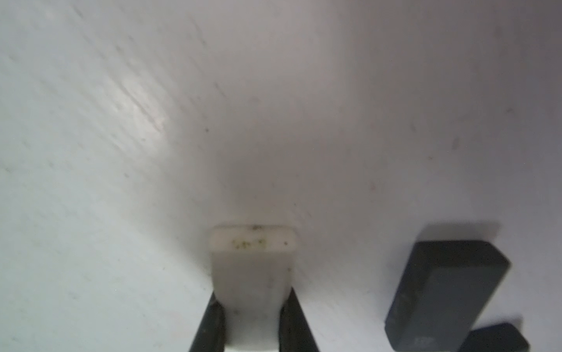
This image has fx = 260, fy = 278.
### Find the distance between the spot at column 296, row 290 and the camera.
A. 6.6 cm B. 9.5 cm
B

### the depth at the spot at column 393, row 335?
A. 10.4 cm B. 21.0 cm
A

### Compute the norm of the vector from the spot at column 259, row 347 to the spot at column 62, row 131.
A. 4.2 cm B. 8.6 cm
B

